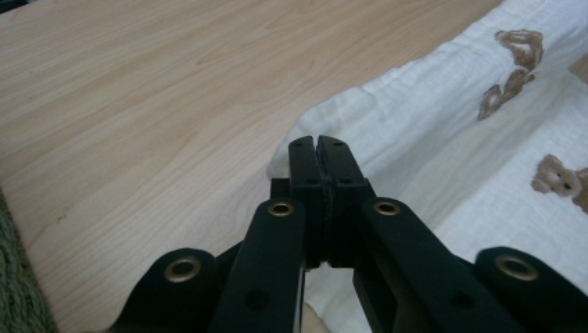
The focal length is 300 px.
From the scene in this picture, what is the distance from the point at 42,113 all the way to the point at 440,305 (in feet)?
0.986

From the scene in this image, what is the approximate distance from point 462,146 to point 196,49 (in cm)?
23.8

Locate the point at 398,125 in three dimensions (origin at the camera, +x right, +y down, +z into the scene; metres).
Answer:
(0.045, -0.018, 0.131)

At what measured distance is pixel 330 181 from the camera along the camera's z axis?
0.288ft

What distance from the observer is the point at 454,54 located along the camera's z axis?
0.150m

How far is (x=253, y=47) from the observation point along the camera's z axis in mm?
275

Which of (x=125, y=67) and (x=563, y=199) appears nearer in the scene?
(x=563, y=199)

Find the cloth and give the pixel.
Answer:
(450, 139)

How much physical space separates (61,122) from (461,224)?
0.302 meters

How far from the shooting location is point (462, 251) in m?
0.188

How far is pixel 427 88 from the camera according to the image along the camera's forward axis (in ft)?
0.443

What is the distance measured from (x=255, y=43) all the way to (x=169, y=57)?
7.8 cm

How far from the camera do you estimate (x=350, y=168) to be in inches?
3.54

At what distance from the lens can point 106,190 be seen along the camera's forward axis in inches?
8.11

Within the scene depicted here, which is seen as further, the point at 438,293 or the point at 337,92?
the point at 337,92

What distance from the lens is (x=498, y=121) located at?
0.231 m

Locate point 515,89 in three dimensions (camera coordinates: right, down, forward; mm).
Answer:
(125, -44, 169)

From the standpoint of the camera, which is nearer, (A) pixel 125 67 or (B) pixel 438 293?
(B) pixel 438 293
